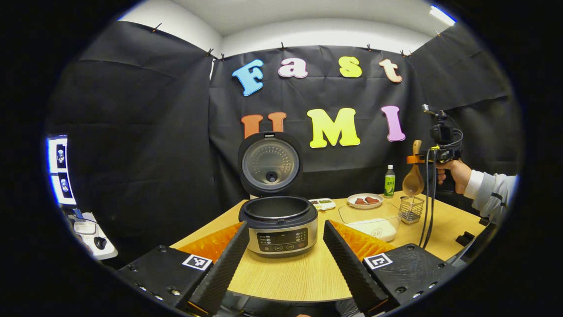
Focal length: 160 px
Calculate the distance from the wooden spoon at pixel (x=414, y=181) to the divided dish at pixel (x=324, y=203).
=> 19.5 inches.
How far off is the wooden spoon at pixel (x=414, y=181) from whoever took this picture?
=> 13.6 inches.
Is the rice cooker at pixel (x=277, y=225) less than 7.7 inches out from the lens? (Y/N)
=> N.
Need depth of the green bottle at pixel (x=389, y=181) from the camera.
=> 28.0 inches.
